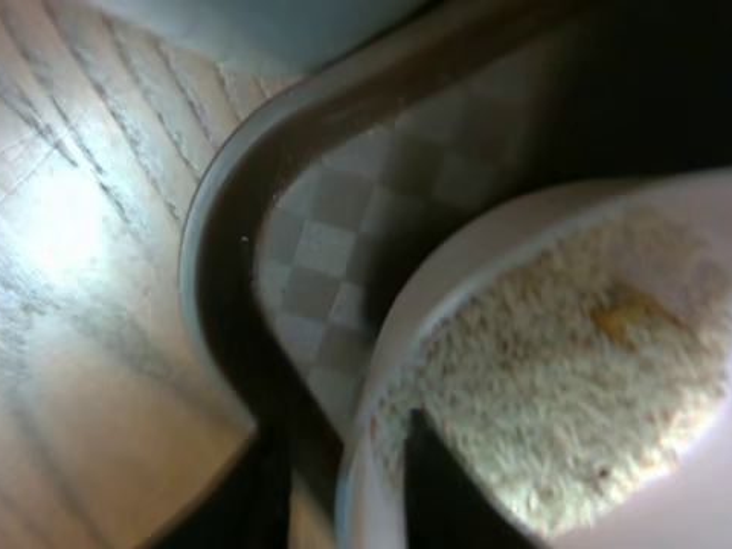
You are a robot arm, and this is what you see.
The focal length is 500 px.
From where the picture was taken, the spot at [362, 77] is about 9 cm away.
The spot at [443, 25] and the spot at [455, 439] are 9 cm apart.
The distance from the camera to the spot at [443, 25] is 9 cm.
From the viewpoint of this photo, the spot at [67, 95] is 10 cm away.
Along the camera's viewing axis, the spot at [211, 72] is 10 cm out.
